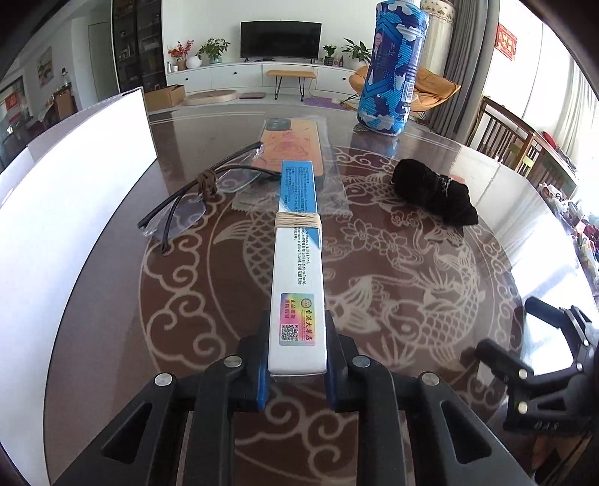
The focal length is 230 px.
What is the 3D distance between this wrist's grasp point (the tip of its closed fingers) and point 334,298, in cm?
3.4

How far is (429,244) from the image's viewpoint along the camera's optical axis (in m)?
0.184

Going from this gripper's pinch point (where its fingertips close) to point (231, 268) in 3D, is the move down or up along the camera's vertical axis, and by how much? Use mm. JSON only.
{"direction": "up", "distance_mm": 29}

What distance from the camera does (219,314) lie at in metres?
0.136

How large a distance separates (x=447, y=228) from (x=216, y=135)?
1.043 ft

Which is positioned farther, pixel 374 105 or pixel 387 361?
pixel 374 105

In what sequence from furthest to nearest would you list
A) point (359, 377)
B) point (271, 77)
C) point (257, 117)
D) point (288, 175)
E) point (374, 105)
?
point (271, 77), point (257, 117), point (374, 105), point (288, 175), point (359, 377)

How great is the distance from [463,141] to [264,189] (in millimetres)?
2633

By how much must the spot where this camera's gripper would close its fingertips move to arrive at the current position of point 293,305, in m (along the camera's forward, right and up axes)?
(-0.039, 0.000, 0.016)

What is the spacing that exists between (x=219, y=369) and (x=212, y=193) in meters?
0.167

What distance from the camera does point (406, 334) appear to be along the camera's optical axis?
0.134m

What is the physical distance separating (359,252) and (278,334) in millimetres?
110

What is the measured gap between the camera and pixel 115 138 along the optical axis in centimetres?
15.7

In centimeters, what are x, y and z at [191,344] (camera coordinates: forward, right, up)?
(12.2, -6.1, -5.1)

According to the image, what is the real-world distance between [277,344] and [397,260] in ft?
0.426

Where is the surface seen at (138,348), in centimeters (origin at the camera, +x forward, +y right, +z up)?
(11.5, -9.9, -5.7)

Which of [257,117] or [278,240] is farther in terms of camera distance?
[257,117]

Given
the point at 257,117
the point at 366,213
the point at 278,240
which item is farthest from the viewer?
the point at 257,117

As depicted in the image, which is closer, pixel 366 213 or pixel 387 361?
pixel 387 361

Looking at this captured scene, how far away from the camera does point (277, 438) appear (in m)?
0.095

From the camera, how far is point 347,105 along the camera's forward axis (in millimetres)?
1839

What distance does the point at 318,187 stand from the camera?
0.217 meters

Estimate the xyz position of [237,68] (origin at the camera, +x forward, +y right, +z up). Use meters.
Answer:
(1.874, -0.625, 2.155)

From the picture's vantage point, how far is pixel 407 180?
0.669ft

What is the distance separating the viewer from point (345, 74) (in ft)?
6.188

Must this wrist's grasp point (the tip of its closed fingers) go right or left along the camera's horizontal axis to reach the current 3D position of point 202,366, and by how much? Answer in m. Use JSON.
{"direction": "left", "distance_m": 0.052}

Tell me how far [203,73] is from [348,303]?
304.5 cm
